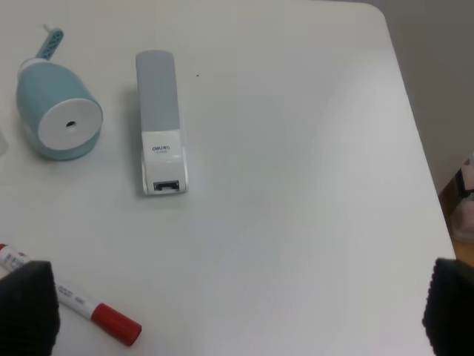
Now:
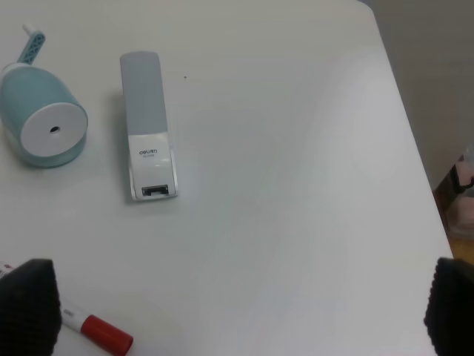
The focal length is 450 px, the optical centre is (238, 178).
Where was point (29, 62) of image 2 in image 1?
[48, 58]
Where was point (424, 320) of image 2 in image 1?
[422, 321]
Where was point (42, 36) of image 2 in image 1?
[61, 33]
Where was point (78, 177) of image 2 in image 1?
[91, 170]
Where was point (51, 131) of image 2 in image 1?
[67, 125]
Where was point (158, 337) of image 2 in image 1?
[165, 327]
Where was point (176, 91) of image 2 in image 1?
[188, 89]
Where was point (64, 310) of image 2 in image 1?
[75, 298]
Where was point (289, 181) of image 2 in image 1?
[296, 180]
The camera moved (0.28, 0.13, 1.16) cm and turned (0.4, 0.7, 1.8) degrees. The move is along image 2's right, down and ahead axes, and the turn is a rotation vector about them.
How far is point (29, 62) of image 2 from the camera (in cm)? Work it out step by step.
In image 1: (48, 58)
Lens distortion: small
Without the rotation = (48, 58) rotated by (-0.4, -0.7, -1.8) degrees = (38, 67)
Shift in x = 38 - 29 = 9 px, too small to triangulate
Estimated depth ≈ 42.8 cm
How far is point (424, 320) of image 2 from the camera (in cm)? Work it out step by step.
In image 1: (422, 321)
Lens distortion: small
Without the rotation = (422, 321) rotated by (-0.4, -0.7, -1.8) degrees = (420, 318)
Shift in x = 420 - 424 = -4 px, too small to triangulate
Estimated depth ≈ 38.2 cm
